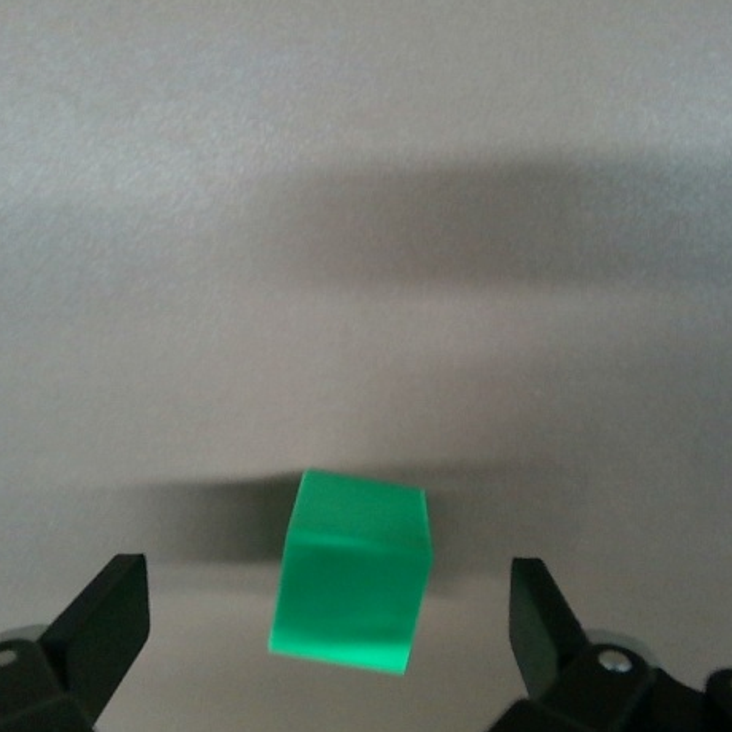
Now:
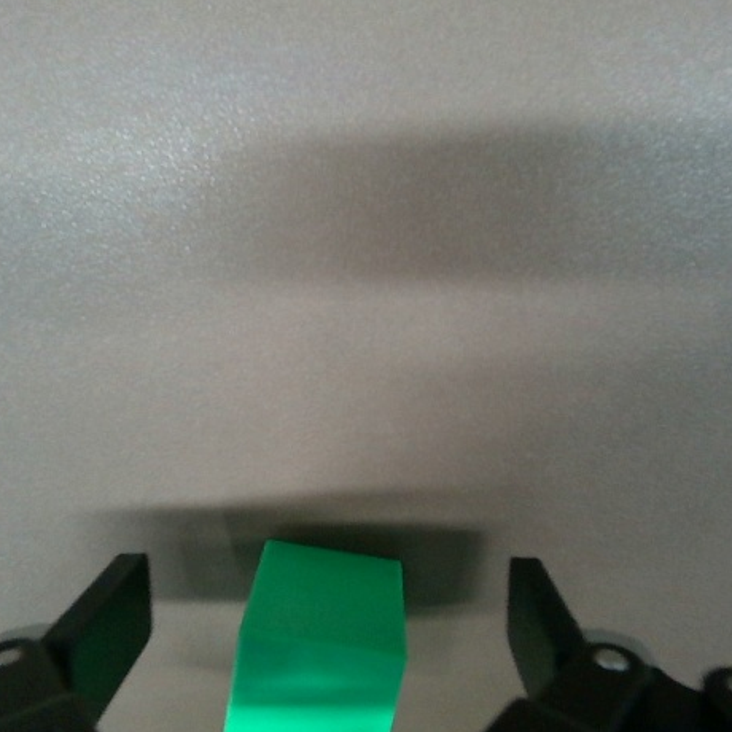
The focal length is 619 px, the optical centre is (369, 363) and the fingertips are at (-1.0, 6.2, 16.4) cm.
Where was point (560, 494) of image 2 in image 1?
[570, 470]
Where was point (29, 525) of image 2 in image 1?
[56, 504]
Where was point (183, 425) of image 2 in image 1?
[213, 407]
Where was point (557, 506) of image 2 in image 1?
[567, 481]
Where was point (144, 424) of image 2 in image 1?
[173, 407]
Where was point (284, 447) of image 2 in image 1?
[311, 426]
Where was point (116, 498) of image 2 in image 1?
[146, 474]
